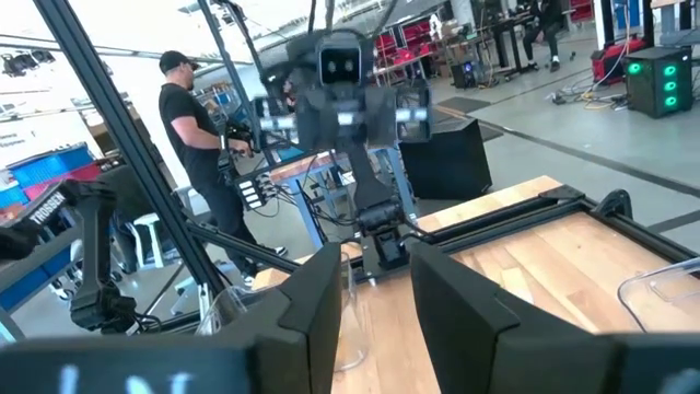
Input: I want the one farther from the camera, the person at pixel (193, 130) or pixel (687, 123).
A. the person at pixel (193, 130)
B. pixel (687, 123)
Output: B
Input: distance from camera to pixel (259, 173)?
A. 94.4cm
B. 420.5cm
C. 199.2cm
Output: C
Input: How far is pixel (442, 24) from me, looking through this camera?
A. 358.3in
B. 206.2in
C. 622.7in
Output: B
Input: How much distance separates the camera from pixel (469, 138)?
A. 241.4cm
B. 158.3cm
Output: A
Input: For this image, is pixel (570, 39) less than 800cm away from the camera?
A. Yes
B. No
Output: A
